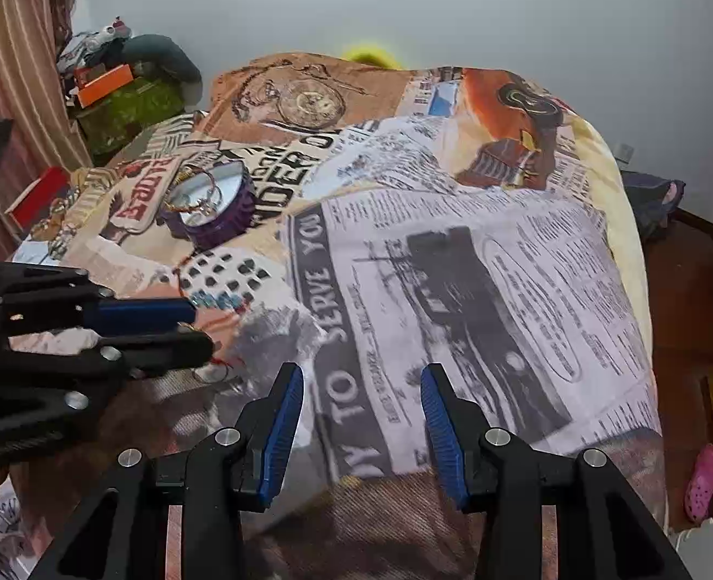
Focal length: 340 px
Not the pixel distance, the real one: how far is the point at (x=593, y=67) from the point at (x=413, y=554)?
roughly 1595 mm

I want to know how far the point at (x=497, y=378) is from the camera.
roughly 174 mm

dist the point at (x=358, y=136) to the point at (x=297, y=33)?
roughly 1210 mm

